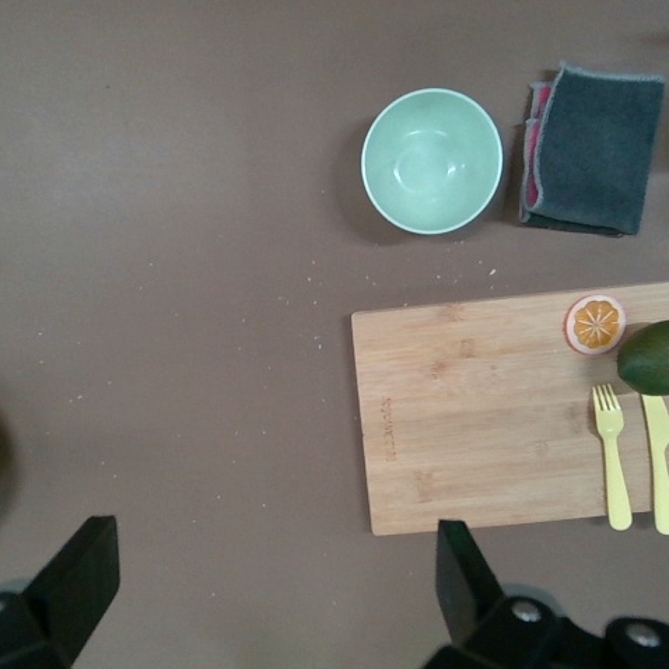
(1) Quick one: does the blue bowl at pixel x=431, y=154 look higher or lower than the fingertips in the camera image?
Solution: Higher.
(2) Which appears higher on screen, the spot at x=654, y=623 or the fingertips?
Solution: The fingertips.
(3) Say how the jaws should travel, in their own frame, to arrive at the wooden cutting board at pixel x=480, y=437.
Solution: Right: 17.8 centimetres, down: 8.8 centimetres, forward: 37.4 centimetres.
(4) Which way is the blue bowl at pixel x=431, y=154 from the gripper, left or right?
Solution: Right.
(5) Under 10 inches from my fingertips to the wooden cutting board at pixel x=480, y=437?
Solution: No.
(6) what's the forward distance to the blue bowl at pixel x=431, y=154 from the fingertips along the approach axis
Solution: Approximately 35.6 centimetres.
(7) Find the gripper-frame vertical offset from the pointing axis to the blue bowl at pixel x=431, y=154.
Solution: Up: 18.6 centimetres.
